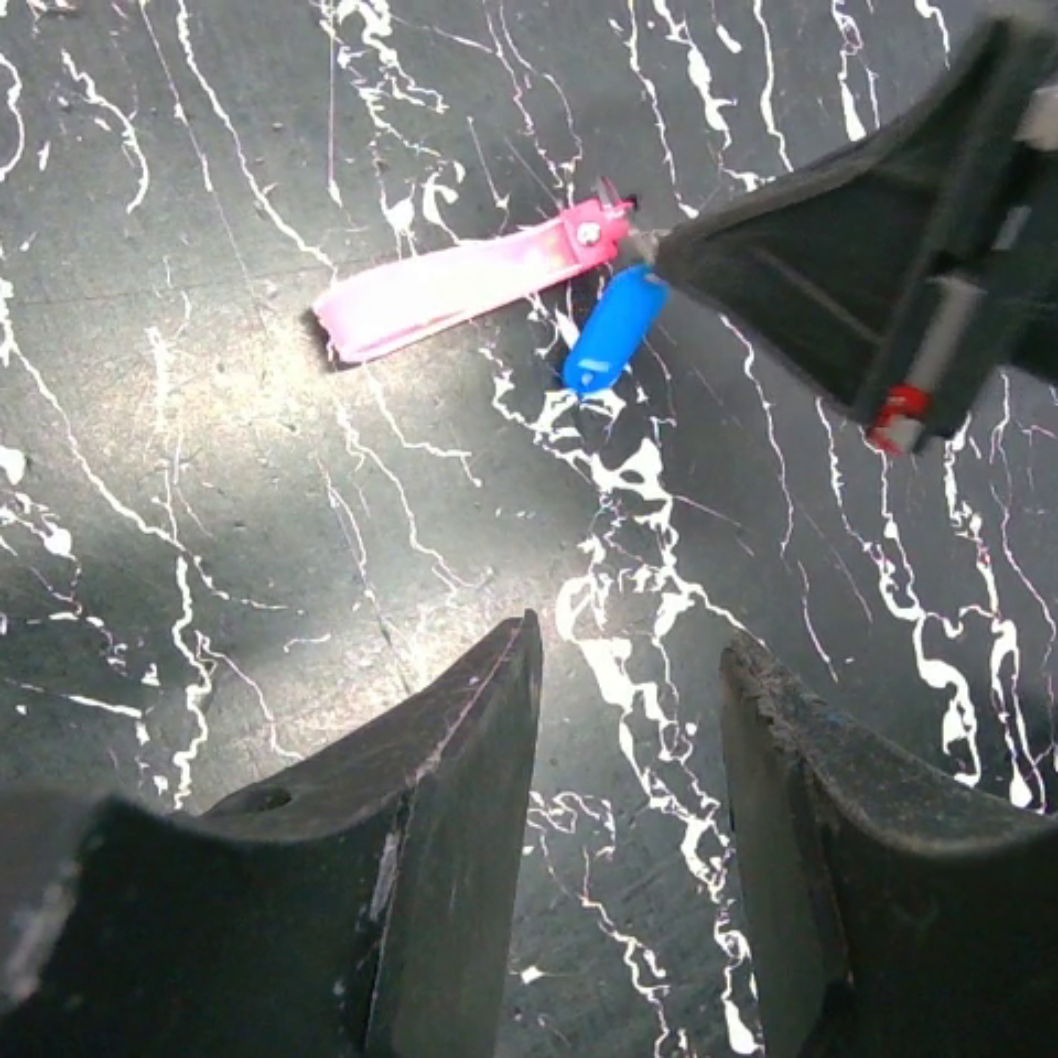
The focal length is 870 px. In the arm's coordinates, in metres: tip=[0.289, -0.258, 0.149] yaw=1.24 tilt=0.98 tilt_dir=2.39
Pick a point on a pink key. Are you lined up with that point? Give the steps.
Pink key: at (463, 300)
Spot straight below the gripper: (404, 593)
Error right in the picture ≈ 0.018 m
Error up in the picture ≈ 0.091 m
Picture right, in the arm's axes = (cos(yaw), sin(yaw)) = (cos(1.24), sin(1.24)) = (0.325, 0.946)
Picture up, in the arm's axes = (-sin(yaw), cos(yaw)) = (-0.946, 0.325)
Move = error right × picture right + error up × picture up = 0.018 × (0.325, 0.946) + 0.091 × (-0.946, 0.325) = (-0.080, 0.047) m
New position = tip + move = (0.289, -0.258) + (-0.080, 0.047) = (0.209, -0.211) m
Length of the move = √((-0.080)² + 0.047²) = 0.093 m
Lined up (within 0.02 m)? 0.093 ≥ 0.02, so no
